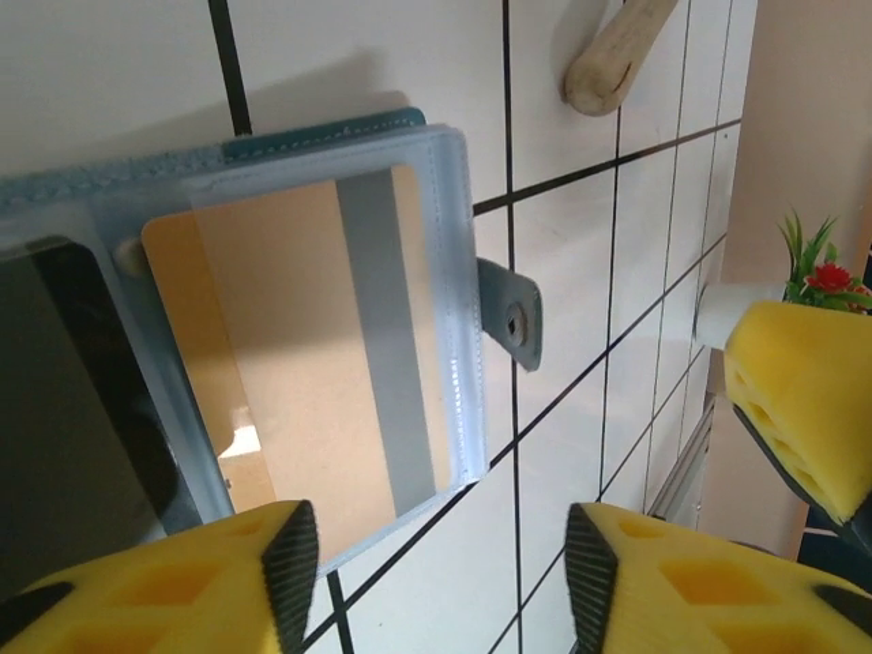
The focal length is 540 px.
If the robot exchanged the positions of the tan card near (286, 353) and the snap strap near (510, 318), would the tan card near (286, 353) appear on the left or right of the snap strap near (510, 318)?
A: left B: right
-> B
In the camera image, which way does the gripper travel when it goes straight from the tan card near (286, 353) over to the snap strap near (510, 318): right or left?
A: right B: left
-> A
